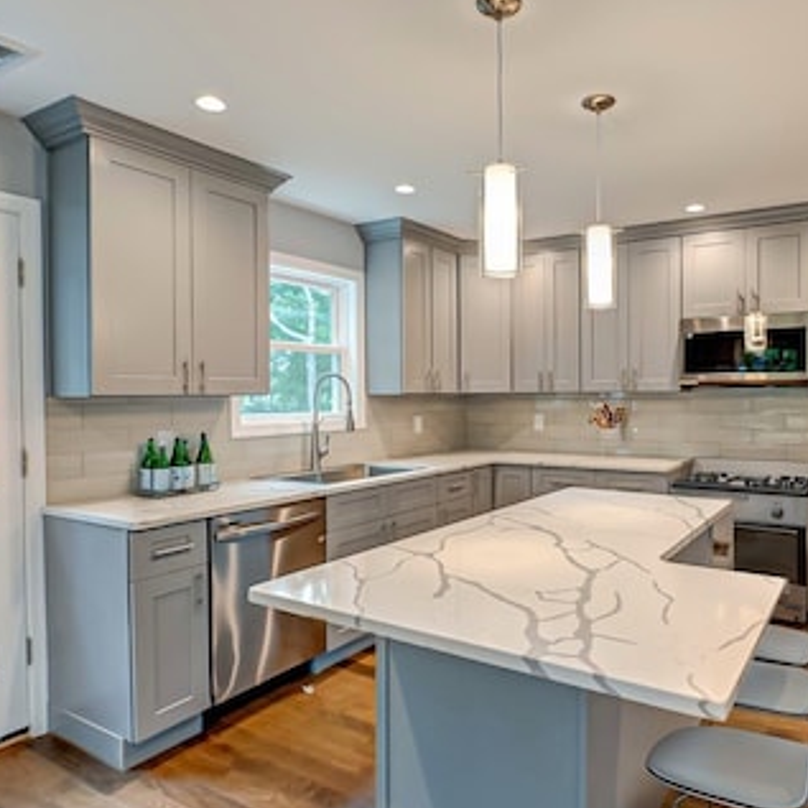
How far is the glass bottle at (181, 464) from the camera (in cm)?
316.2
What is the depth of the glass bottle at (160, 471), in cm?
304.1
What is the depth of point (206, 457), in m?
3.287
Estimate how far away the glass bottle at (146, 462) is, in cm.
303.5
